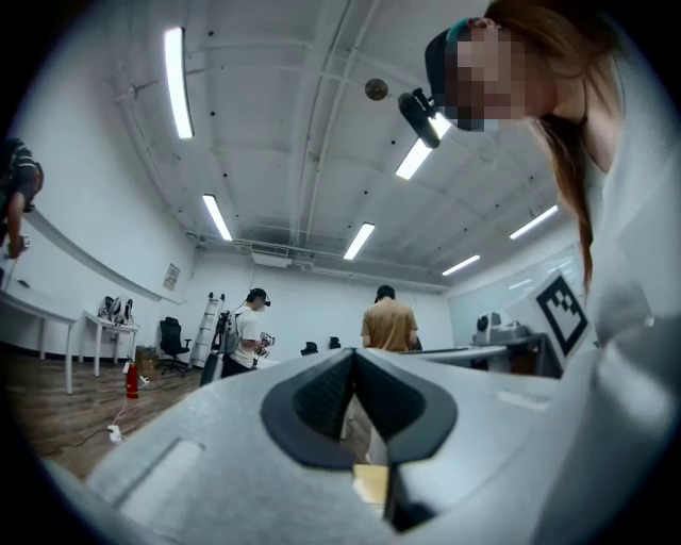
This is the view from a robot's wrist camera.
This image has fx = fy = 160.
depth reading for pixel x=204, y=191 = 6.7 feet
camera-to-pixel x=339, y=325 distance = 11.7 feet
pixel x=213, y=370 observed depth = 3.2 feet
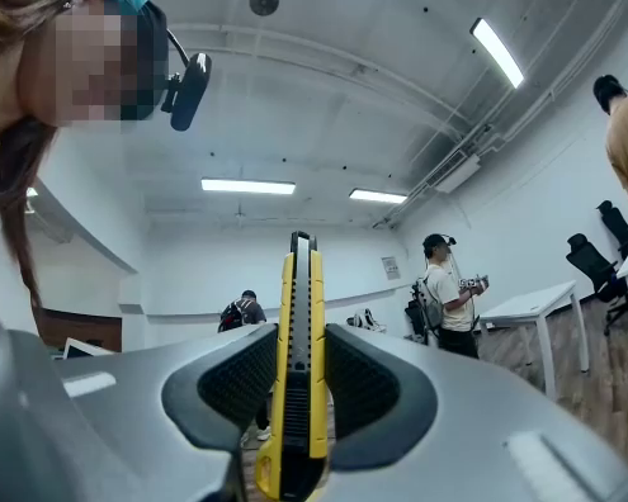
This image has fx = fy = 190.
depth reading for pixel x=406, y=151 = 8.8 feet
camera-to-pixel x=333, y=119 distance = 6.7 feet
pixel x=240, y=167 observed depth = 7.8 feet
